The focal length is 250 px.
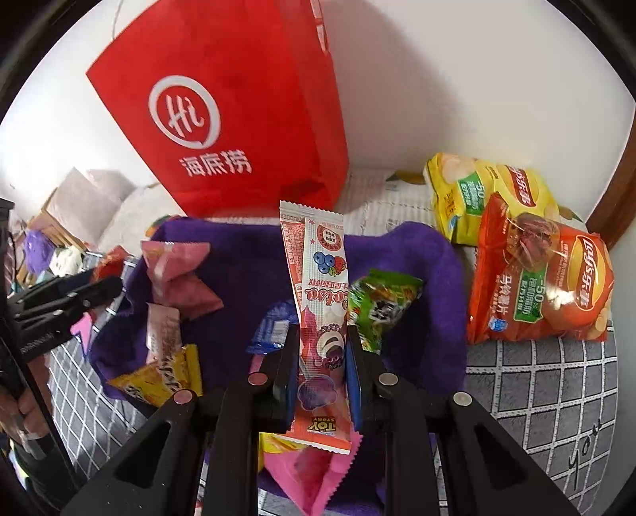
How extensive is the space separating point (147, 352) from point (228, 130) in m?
0.246

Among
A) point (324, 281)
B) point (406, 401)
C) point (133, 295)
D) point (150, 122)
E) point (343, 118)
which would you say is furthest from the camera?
point (343, 118)

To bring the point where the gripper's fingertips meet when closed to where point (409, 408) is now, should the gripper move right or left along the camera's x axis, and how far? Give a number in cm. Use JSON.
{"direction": "right", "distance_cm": 2.4}

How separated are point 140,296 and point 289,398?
26.4cm

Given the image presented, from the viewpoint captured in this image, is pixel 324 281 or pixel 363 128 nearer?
pixel 324 281

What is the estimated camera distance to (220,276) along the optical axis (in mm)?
244

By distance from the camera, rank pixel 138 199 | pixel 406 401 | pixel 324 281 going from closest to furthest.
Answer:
pixel 406 401 < pixel 324 281 < pixel 138 199

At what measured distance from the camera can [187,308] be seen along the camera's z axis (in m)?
0.213

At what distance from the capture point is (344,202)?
0.921 feet

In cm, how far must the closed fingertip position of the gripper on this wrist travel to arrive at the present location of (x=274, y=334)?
6.2

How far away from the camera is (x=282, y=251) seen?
22.7 cm

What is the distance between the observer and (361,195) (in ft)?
0.925

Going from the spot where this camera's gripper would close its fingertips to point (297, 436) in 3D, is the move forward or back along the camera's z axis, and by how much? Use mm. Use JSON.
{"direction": "back", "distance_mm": 38}

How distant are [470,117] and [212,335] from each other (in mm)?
376

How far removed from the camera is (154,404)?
0.488ft

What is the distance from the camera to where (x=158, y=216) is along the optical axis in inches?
13.63

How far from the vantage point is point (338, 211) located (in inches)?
10.82

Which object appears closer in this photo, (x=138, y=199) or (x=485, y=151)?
(x=485, y=151)

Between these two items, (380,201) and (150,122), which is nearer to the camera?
(150,122)

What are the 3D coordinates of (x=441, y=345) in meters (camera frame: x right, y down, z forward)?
(0.080, 0.051, 0.145)

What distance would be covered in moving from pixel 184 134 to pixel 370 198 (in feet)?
0.711

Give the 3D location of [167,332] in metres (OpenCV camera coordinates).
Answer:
(-0.148, 0.059, 0.194)

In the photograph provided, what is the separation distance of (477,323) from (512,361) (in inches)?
2.32

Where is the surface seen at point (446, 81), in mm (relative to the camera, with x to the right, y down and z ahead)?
(137, -208, 184)

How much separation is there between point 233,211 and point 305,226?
0.646 feet

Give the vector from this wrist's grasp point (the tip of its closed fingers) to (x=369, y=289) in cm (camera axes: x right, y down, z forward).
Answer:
(2.8, -2.5, 1.9)

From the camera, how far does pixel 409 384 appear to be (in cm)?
7.2
